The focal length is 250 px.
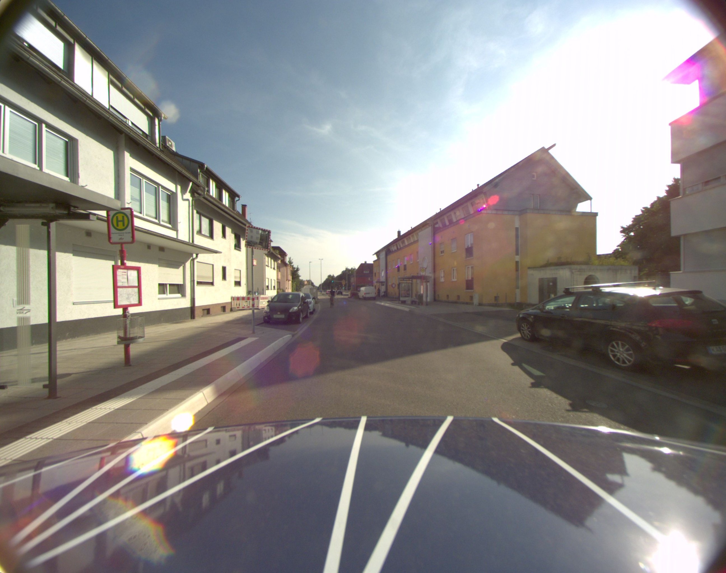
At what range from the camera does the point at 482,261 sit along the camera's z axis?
20.2 metres

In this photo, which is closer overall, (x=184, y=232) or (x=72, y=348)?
(x=72, y=348)

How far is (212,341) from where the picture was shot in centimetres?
758

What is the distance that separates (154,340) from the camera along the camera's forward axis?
7.65 metres

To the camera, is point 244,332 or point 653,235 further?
point 653,235

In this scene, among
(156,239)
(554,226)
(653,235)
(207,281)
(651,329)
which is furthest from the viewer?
(653,235)

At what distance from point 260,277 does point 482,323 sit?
76.6 ft

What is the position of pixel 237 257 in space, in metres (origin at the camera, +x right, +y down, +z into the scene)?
(-9.64, -2.42, 19.30)

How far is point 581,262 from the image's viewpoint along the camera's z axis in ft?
57.6

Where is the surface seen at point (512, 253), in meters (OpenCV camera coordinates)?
(12.00, -2.91, 20.69)

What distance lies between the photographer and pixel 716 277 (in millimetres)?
8246

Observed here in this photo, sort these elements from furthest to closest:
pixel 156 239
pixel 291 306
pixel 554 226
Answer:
pixel 554 226
pixel 291 306
pixel 156 239

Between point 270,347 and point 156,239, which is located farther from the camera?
point 156,239

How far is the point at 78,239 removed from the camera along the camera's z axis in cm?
708

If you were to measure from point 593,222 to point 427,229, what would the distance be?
14.4 metres

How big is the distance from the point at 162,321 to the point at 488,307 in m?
19.3

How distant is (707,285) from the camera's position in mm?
8469

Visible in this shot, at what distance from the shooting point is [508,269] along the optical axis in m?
20.6

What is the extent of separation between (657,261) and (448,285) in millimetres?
17883

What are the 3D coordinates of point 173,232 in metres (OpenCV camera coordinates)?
(-8.05, -2.38, 10.73)

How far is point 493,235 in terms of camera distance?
2032 cm

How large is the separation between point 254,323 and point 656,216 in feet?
112

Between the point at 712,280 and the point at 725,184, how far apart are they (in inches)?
120
